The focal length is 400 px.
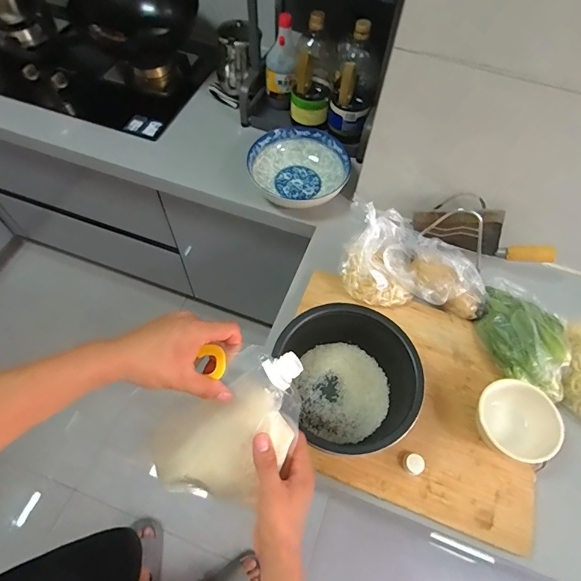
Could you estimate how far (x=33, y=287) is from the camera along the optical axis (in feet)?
5.392

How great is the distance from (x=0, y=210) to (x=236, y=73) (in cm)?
109.0

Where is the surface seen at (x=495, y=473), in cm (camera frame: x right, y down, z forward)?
(33.3, 29.6, 64.4)

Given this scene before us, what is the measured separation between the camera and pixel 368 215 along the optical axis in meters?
0.744

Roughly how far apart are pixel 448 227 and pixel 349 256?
22.8 centimetres

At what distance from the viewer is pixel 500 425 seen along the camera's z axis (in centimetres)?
67.1

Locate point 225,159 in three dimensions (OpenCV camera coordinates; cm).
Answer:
(-20.0, -40.0, 121.4)

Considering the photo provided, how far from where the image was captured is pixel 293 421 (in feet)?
1.454

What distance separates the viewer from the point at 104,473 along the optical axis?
53.22 inches

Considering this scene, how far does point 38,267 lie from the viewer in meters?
1.664

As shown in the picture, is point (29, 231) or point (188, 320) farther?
point (29, 231)

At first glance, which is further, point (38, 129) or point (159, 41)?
point (38, 129)

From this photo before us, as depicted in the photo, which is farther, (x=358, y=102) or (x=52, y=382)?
(x=358, y=102)

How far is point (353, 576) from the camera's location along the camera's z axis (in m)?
1.258

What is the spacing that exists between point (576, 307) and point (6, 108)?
165.1 cm

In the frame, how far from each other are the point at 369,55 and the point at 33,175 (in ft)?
4.095

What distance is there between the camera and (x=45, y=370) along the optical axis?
36.7 centimetres

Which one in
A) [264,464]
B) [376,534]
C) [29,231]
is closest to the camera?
[264,464]

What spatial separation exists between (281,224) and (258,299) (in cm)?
63.8

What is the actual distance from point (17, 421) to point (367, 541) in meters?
1.253

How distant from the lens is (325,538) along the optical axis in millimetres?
1254

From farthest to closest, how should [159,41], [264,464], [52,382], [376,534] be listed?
[376,534]
[159,41]
[264,464]
[52,382]

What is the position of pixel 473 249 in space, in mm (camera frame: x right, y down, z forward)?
(383, -85, 831)
